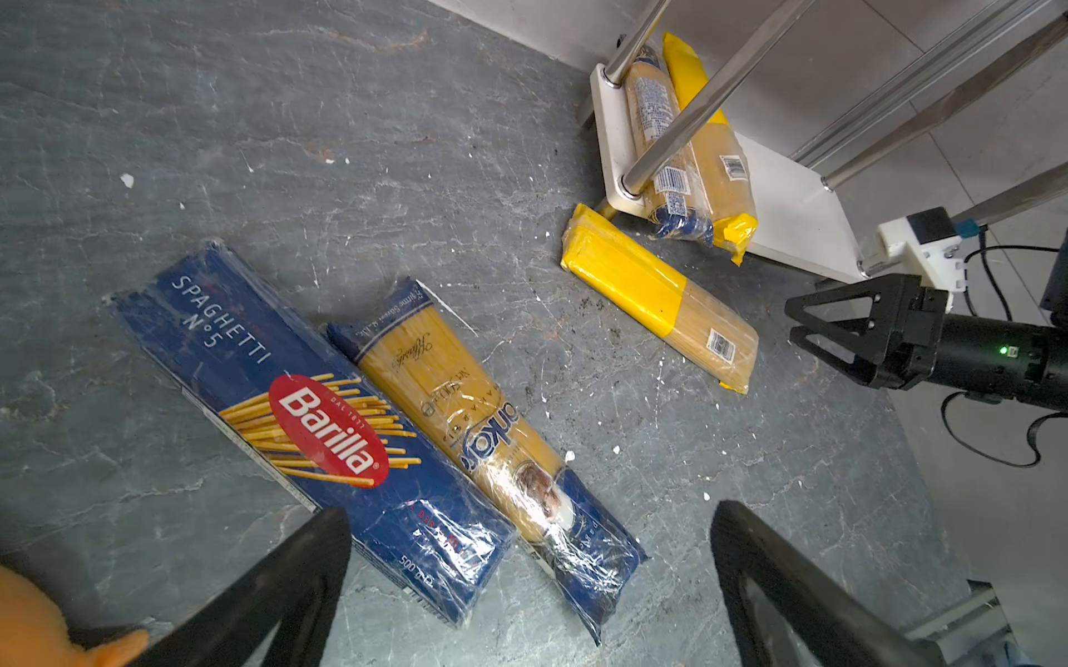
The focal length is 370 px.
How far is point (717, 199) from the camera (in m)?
0.401
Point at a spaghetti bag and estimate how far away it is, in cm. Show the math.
Location: (257, 369)
Edge pixels: (157, 275), (485, 584)
Size in pixels = √((485 - 157)² + (584 - 275)²) = 451 px
Real size ≈ 25.7 cm
Distance = focal length × real size / size in pixels = 370 × 25.7 / 451 = 21.1 cm
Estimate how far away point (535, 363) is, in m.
0.345
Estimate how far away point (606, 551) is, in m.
0.271
